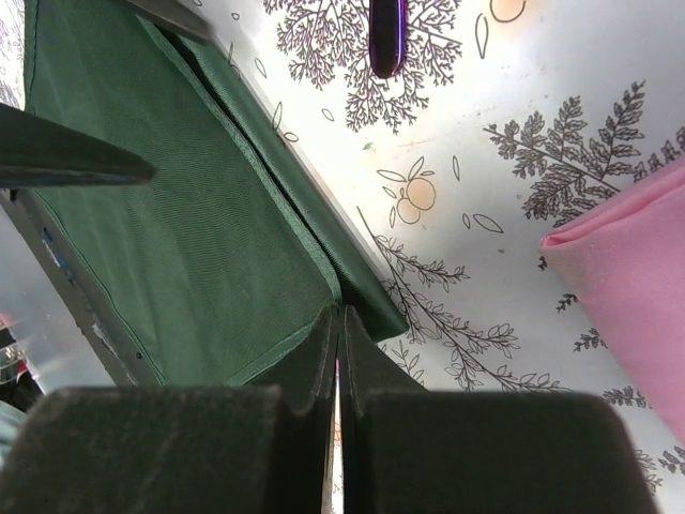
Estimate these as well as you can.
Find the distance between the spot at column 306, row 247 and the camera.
Estimated at 159 millimeters.
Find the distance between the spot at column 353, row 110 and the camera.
Estimated at 132 millimeters.
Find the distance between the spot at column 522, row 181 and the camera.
Estimated at 109 millimeters.
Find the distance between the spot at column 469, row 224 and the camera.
Estimated at 122 millimeters.
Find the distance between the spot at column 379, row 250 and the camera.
Estimated at 146 millimeters.
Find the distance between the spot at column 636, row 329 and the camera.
Estimated at 96 millimeters.
